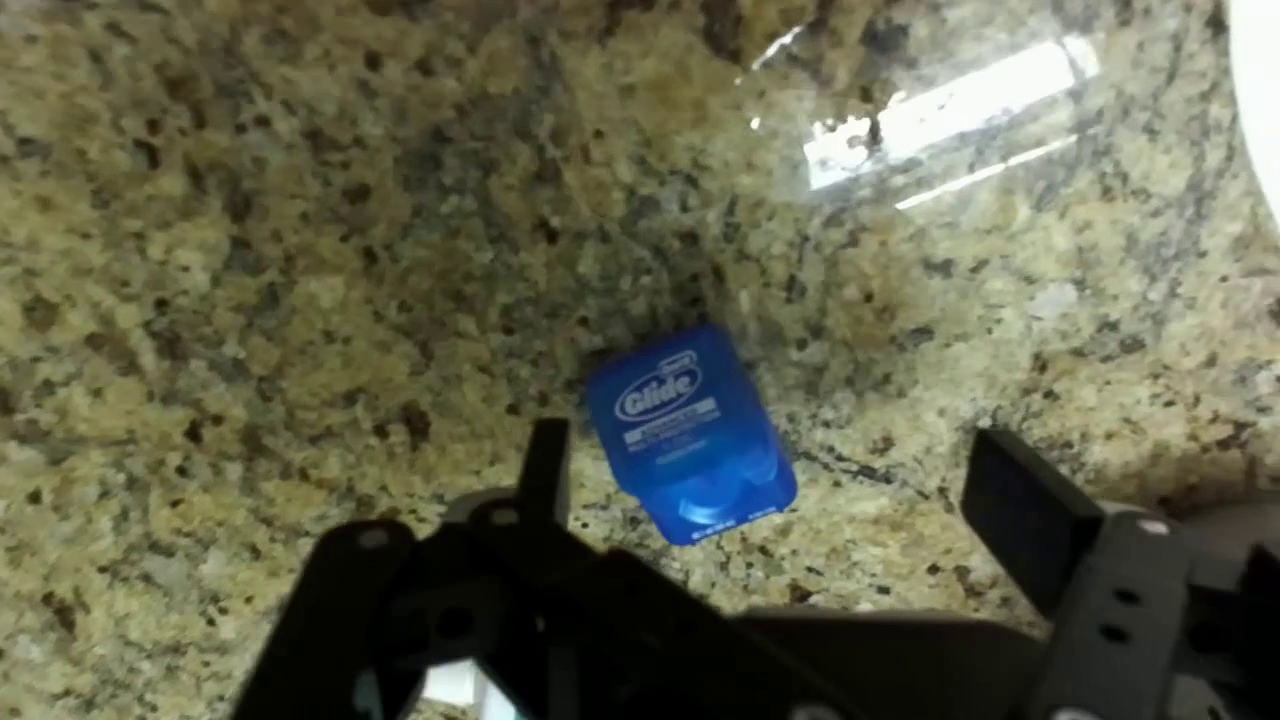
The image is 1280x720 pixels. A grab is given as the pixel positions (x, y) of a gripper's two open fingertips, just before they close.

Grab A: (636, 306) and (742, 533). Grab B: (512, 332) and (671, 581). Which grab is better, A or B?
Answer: A

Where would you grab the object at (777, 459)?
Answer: [[591, 472], [801, 382]]

